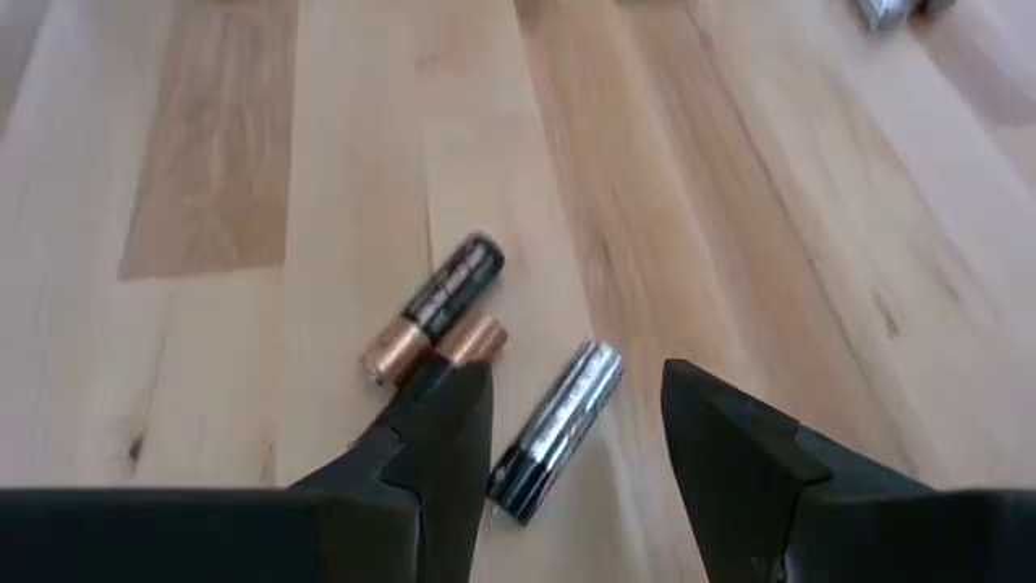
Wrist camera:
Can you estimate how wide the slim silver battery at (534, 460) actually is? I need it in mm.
13

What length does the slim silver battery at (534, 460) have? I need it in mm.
49

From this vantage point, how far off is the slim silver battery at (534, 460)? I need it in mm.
123

